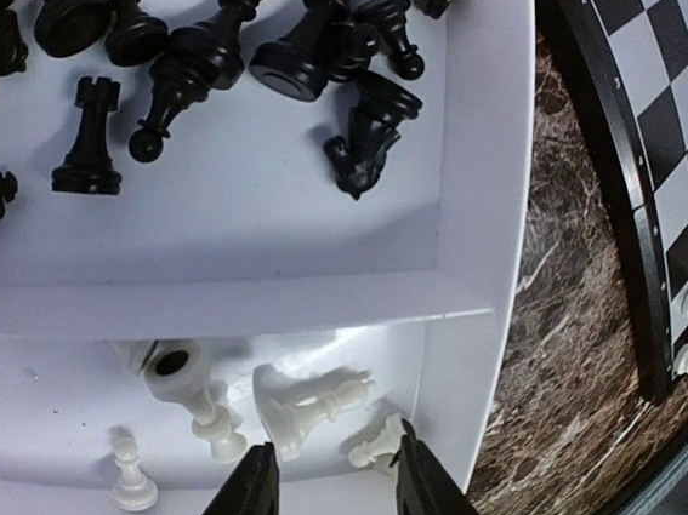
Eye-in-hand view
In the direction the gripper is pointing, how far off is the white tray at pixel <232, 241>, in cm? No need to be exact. 4 cm
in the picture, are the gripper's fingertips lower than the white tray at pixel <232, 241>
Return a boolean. true
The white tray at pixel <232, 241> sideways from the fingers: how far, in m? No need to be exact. 0.03 m to the left
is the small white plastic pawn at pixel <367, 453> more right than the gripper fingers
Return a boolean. true
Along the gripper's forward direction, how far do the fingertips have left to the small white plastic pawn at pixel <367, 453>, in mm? 27 mm
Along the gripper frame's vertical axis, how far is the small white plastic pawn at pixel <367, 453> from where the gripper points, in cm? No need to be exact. 3 cm down
